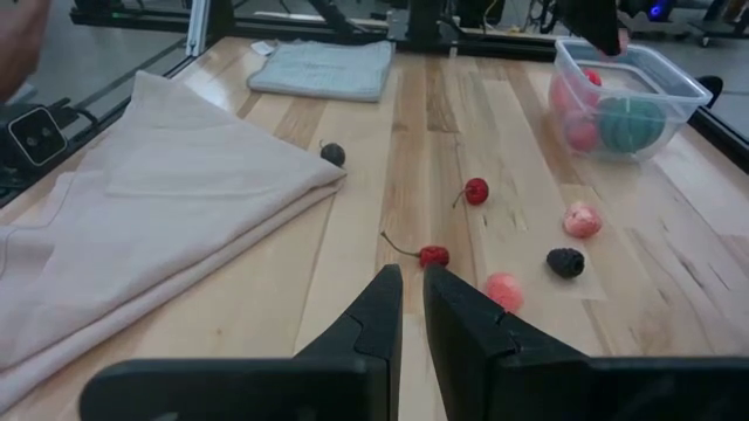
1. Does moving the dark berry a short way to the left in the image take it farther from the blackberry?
yes
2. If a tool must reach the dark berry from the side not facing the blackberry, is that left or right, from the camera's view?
left
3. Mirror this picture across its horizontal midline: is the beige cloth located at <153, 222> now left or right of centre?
left
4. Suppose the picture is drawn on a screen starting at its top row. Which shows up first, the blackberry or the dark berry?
the dark berry
